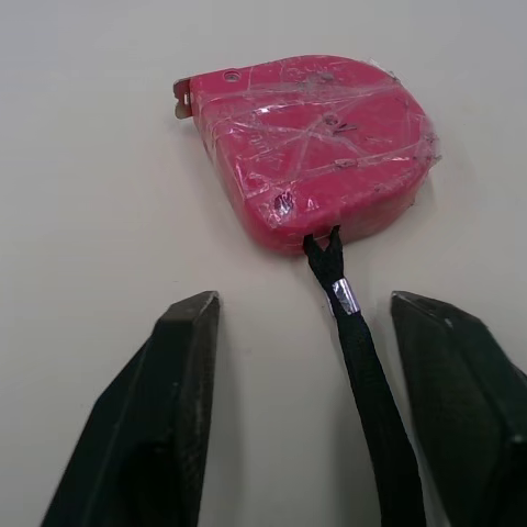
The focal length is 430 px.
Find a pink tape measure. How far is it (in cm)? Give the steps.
Location: (313, 147)
Endpoints: (218, 173), (428, 118)
Size in pixels = √((428 − 218)² + (173 − 118)²) = 217 px
True size ≈ 5.7 cm
Depth = focal length × true size / size in pixels = 430 × 5.7 / 217 = 11.3 cm
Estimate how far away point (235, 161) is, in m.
0.10
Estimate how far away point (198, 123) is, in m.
0.12
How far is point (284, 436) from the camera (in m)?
0.09
